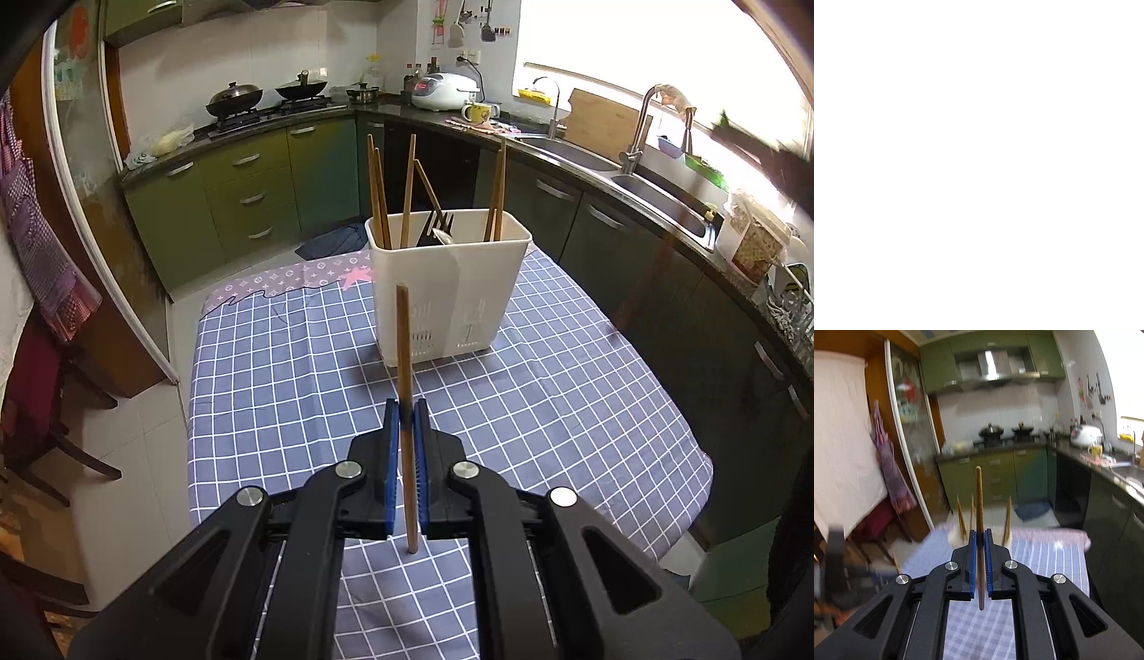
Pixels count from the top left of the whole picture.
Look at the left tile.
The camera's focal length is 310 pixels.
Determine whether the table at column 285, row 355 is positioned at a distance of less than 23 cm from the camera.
no
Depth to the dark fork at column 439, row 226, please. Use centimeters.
28.5 cm
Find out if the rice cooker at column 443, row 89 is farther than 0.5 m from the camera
yes
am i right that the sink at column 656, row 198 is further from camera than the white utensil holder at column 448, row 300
yes
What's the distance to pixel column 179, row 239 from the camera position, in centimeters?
125.1 cm
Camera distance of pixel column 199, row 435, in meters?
0.279 m
